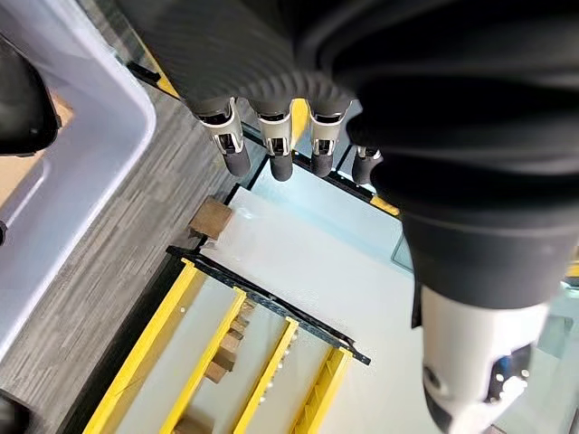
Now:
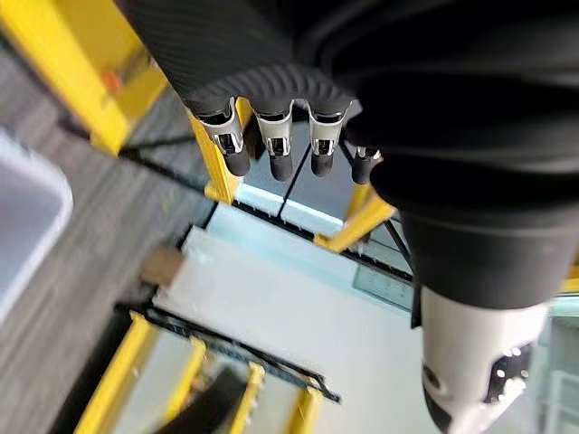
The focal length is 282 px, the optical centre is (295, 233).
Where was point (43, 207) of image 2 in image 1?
[130, 132]
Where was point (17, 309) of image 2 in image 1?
[88, 240]
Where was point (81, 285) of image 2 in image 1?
[141, 225]
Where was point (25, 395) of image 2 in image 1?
[91, 317]
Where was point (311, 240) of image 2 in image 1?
[369, 199]
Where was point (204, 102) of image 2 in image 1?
on the gripper
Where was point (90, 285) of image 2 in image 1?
[148, 226]
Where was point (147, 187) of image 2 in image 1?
[203, 141]
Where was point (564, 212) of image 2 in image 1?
on the gripper
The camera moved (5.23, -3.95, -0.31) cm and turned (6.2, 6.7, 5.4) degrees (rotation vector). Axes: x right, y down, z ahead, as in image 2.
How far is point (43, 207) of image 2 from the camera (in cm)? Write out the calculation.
Match in image 1: (130, 132)
Lens distortion: small
With the camera's turn undone = (130, 132) rotated by (-6.2, -6.7, -5.4) degrees = (80, 177)
Disparity in x = 80 - 43 = 37 px
Pixels from centre = 80 - 295 = -215 px
Depth = (focal length * move right - pixels from centre * move ahead) / disparity = (282 * 5.23 - (-215) * (-0.31)) / 37 = (1474.86 - 66.65) / 37 = 1408.21 / 37 = 38.1 cm
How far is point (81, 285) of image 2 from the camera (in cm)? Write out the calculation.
Match in image 1: (141, 225)
Lens distortion: small
With the camera's turn undone = (141, 225) rotated by (-6.2, -6.7, -5.4) degrees = (95, 274)
Disparity in x = 95 - 81 = 14 px
Pixels from centre = 95 - 295 = -200 px
Depth = (focal length * move right - pixels from centre * move ahead) / disparity = (282 * 5.23 - (-200) * (-0.31)) / 14 = (1474.86 - 62) / 14 = 1412.86 / 14 = 100.9 cm
